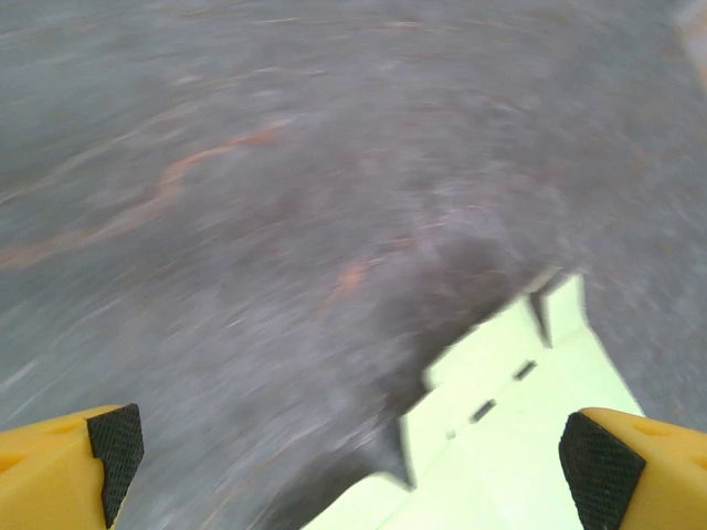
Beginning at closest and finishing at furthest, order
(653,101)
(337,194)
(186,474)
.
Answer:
(186,474)
(337,194)
(653,101)

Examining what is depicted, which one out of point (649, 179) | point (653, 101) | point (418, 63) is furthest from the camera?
point (653, 101)

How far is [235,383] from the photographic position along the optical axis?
8.51 inches

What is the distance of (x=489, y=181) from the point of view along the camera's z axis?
0.334m

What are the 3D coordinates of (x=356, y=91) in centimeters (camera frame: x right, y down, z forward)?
(0.6, -12.2, 30.2)

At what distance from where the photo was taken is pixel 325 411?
0.760 feet

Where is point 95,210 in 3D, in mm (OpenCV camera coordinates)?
(-123, -27, 210)

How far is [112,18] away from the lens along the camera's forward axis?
240mm

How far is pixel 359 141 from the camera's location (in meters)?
0.291

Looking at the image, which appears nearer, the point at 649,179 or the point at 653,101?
the point at 649,179

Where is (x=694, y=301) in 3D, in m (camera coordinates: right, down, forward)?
(0.329, 0.034, 0.409)

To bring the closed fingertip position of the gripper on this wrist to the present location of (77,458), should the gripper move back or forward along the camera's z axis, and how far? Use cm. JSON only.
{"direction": "back", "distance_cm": 2.0}

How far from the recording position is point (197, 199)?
0.765 ft

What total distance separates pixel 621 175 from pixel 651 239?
0.067m

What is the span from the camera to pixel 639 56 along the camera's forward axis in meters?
0.499

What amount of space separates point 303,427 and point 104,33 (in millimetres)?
239

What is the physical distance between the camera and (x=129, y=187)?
8.67 inches

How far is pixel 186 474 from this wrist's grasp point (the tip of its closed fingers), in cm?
14.1

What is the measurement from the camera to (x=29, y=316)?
18.8 cm

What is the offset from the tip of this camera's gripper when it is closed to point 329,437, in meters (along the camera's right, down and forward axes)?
(-0.011, 0.056, 0.135)

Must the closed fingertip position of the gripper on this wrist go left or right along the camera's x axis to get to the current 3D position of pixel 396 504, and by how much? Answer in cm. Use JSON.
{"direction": "right", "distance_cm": 2.4}

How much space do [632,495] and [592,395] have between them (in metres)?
0.277

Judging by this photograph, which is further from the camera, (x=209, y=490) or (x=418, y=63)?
(x=418, y=63)

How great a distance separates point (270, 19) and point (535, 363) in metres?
0.295

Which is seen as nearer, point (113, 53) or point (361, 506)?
point (361, 506)

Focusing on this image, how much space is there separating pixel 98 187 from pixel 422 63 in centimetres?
25.1

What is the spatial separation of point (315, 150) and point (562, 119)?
260mm
